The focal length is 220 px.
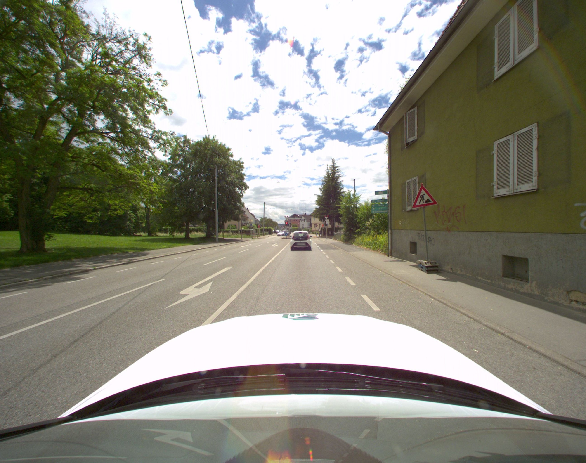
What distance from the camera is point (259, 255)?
1362 centimetres

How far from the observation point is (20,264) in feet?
32.1

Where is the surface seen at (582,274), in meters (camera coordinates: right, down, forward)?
(4.80, 0.73, 3.69)

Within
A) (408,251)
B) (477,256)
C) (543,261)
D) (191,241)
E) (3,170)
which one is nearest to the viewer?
(543,261)

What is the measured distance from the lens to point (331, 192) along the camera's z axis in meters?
52.0

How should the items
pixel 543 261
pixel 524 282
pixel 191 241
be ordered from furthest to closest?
1. pixel 191 241
2. pixel 524 282
3. pixel 543 261

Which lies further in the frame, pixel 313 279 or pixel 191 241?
pixel 191 241

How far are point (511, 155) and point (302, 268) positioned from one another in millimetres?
6746

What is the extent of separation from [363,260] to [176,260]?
10.2 metres

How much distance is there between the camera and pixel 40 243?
12794 mm

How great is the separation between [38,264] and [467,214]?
17.6 metres

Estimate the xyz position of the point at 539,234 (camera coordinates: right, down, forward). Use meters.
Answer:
(4.79, 0.07, 4.34)

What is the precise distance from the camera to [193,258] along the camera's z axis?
13.0 m

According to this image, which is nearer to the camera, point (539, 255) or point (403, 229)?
point (539, 255)

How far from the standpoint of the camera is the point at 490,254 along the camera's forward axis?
5511 millimetres

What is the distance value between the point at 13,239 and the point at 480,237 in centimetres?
3514

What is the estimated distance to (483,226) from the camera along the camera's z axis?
5686 millimetres

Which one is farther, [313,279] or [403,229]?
[403,229]

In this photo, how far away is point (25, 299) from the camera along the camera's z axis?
5.34 m

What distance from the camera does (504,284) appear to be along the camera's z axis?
5.12m

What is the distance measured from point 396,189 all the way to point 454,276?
5.51 meters

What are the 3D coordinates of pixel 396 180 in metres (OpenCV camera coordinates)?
(4.91, -2.45, 10.87)

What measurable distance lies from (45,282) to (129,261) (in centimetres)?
432
